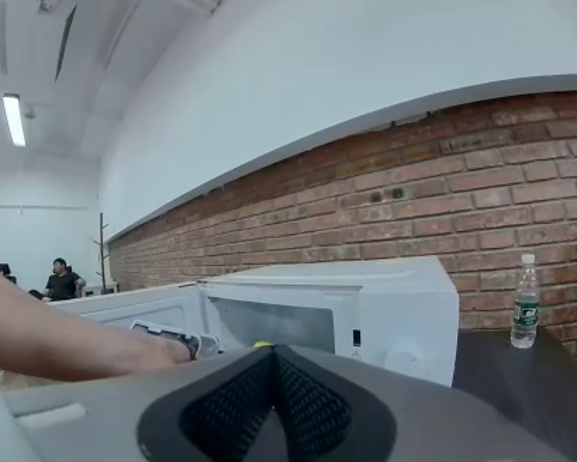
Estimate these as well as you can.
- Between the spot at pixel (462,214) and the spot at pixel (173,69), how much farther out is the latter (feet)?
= 2.6
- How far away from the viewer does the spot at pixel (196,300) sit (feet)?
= 1.3
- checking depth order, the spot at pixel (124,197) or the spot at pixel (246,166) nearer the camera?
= spot at pixel (246,166)
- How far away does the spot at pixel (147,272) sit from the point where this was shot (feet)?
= 6.1
